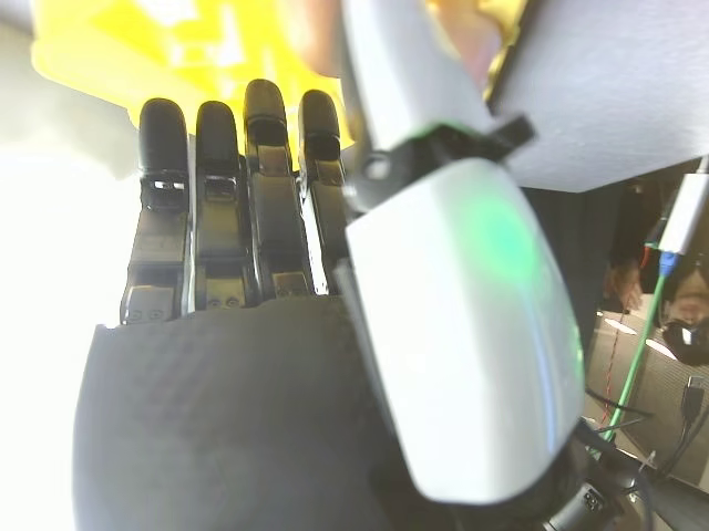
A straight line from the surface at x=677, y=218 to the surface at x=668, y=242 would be 25 millimetres long.
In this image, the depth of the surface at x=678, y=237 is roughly 332 millimetres.
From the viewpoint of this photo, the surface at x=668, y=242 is 339 millimetres away.
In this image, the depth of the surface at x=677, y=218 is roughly 334 millimetres.
